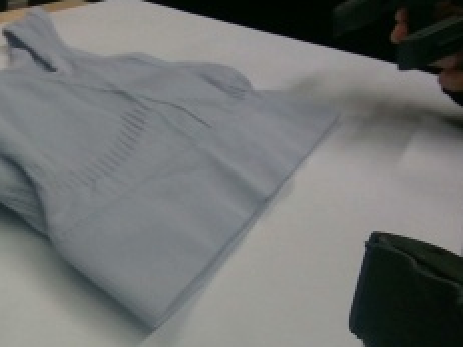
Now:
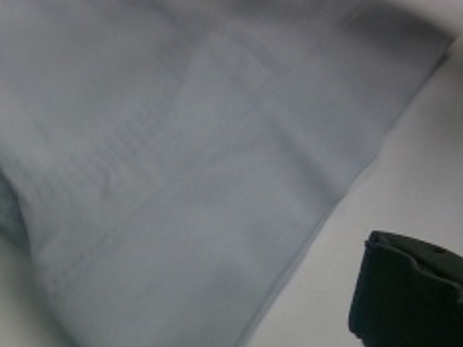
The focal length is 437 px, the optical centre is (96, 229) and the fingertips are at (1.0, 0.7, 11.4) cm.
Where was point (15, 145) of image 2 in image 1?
[34, 157]
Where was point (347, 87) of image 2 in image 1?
[261, 138]
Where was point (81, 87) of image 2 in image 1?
[73, 136]
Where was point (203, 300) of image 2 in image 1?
[168, 251]
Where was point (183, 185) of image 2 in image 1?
[148, 187]
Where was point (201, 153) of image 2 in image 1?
[159, 170]
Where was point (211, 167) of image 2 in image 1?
[166, 178]
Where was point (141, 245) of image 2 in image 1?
[121, 218]
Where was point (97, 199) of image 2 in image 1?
[89, 192]
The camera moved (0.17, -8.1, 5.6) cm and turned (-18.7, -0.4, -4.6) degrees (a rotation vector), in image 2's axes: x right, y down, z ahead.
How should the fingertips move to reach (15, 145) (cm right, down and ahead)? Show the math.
Match in image 1: (34, 157)
Lens distortion: small
Without the rotation = (34, 157) rotated by (18.7, 0.4, 4.6) degrees = (43, -9)
Shift in y = -9 - 145 = -154 px
Pixels from centre = -9 - 229 = -238 px
Depth = (focal length · move down - pixels from centre · move ahead) / shift = (437 · (-8.1) - (-238) · 5.6) / (-154) = (-3539.7 - (-1332.8)) / (-154) = -2206.9 / (-154) = 14.3 cm
Right of the camera = (x - centre x) · depth / focal length = (15 - 96) · 14.3 / 437 = -2.7 cm
Down from the camera = (y - centre y) · depth / focal length = (145 - 229) · 14.3 / 437 = -2.7 cm
From the fingertips = (right, down, depth) - fingertips = (-2.7, -2.7, 14.3) - (1.0, 0.7, 11.4) = (-3.7, -3.4, 2.9) cm
Between the fingers? no
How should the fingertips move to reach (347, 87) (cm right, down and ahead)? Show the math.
Match in image 1: (261, 138)
Lens distortion: small
Without the rotation = (261, 138) rotated by (18.7, 0.4, 4.6) degrees = (300, -12)
Shift in y = -12 - 87 = -99 px
Pixels from centre = -12 - 229 = -241 px
Depth = (focal length · move down - pixels from centre · move ahead) / shift = (437 · (-8.1) - (-241) · 5.6) / (-99) = (-3539.7 - (-1349.6)) / (-99) = -2190.1 / (-99) = 22.1 cm
Right of the camera ≈ 12.8 cm
Down from the camera ≈ -7.3 cm
From the fingertips = (right, down, depth) - fingertips = (12.8, -7.3, 22.1) - (1.0, 0.7, 11.4) = (11.8, -8.0, 10.7) cm
Between the fingers? no
